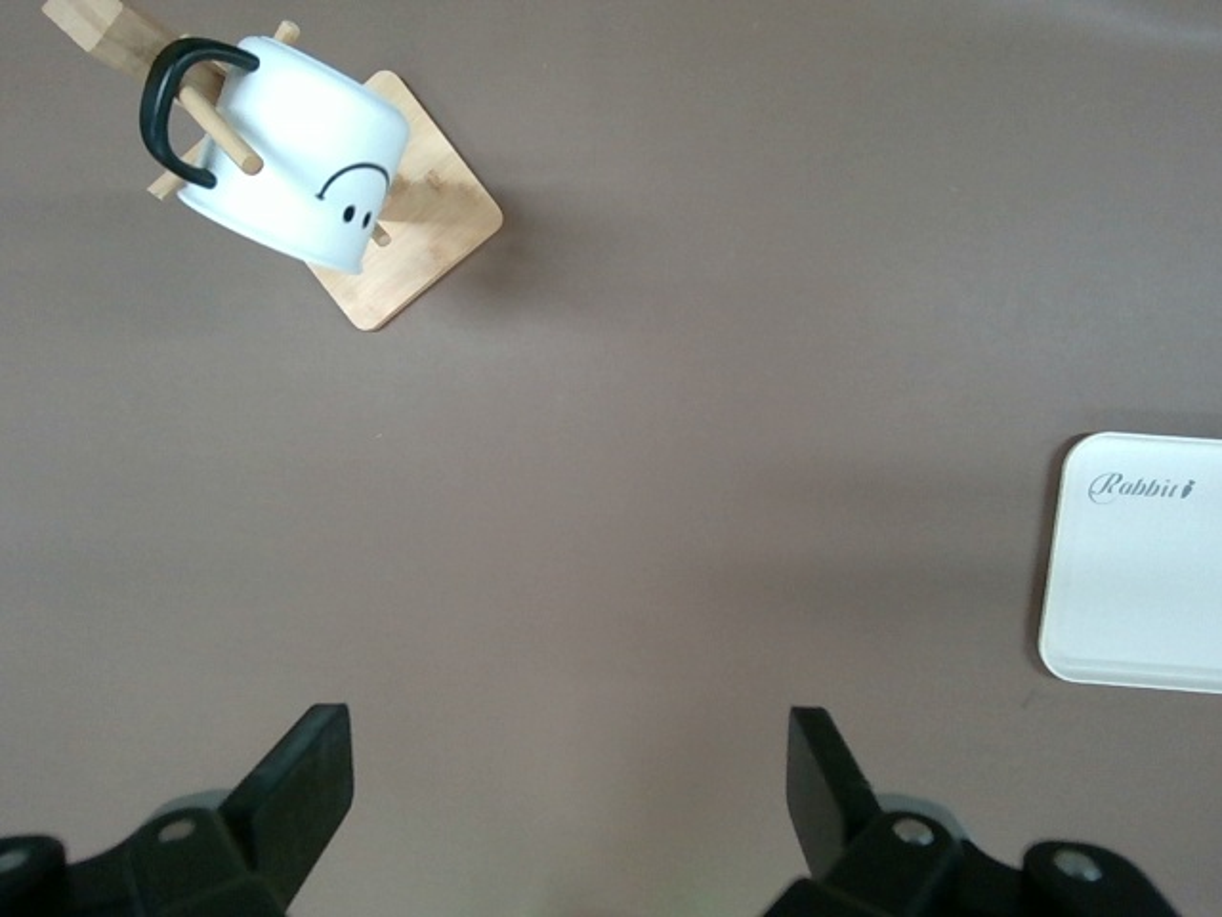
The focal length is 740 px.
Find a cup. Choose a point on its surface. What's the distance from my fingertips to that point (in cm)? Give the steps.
Where the fingertips would meet: pixel (570, 746), depth ≈ 16.4 cm
Cup: pixel (329, 138), depth ≈ 34.7 cm
Forward = object depth − fingertip depth = 34.7 − 16.4 = 18.3 cm
Right of the fingertips ≈ -12.6 cm
Down from the fingertips ≈ -21.7 cm
Distance = √(forward² + right² + down²) = √(18.3² + (-12.6)² + (-21.7)²) = 31.1 cm
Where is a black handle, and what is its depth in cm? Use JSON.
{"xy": [180, 56], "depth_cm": 31.4}
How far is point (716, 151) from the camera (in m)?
0.618
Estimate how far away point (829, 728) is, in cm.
13.7
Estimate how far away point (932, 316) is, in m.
0.626
